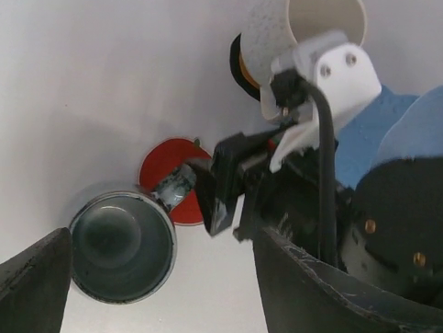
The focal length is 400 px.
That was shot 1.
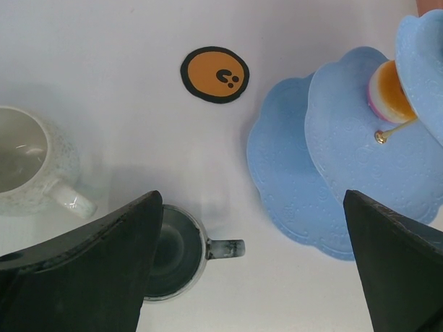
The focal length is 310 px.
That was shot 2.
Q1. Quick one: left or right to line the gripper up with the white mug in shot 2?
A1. Left.

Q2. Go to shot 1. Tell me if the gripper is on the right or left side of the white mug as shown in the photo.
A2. Left.

